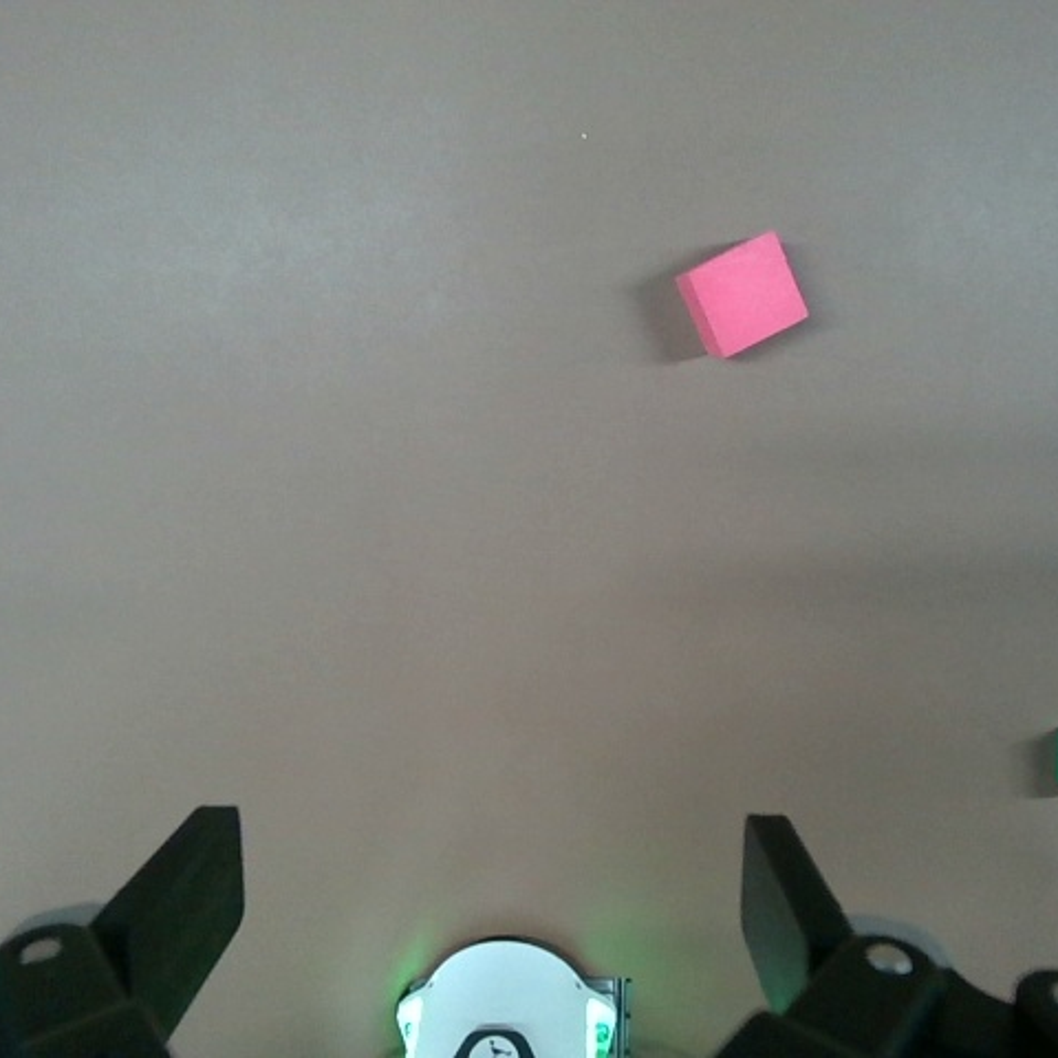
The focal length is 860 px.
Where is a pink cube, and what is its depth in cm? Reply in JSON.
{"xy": [743, 298], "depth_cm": 53.8}
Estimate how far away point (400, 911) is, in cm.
72.1
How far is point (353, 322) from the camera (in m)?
0.60
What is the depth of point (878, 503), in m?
0.63
